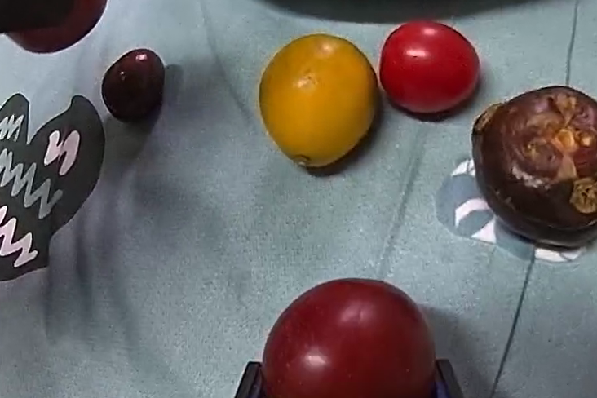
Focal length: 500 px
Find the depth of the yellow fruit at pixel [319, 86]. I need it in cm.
14.0 centimetres
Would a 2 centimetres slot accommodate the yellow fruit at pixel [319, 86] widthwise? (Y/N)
N
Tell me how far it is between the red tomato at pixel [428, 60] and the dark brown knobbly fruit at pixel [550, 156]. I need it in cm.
4.8 centimetres
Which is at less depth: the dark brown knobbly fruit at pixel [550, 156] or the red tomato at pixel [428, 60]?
the dark brown knobbly fruit
